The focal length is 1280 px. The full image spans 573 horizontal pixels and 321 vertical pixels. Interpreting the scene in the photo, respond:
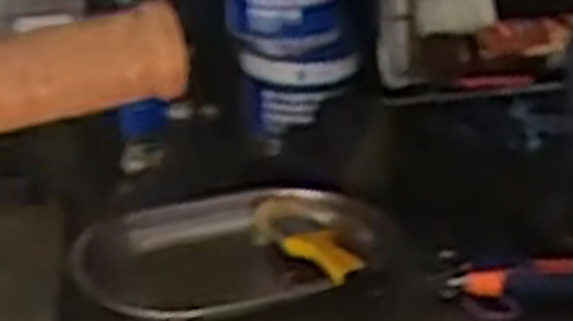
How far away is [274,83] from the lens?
1032mm

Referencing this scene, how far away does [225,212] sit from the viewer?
0.921m

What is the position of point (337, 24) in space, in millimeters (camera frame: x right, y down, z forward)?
(40, -106, 1009)

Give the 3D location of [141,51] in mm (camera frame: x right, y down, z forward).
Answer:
(-50, -37, 445)

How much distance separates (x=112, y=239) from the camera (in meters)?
0.876

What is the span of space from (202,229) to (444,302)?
0.600 feet

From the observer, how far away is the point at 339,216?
35.66 inches

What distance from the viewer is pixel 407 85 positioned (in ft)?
3.432

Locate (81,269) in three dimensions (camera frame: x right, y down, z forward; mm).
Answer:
(-138, 73, 860)

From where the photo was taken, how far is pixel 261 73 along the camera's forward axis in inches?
40.87

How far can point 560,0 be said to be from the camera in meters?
1.095

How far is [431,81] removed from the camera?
1.037 m

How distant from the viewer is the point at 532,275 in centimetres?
81.2

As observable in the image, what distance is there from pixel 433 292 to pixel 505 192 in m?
0.101

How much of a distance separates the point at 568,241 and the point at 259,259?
225 millimetres

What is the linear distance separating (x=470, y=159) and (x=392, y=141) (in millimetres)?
64
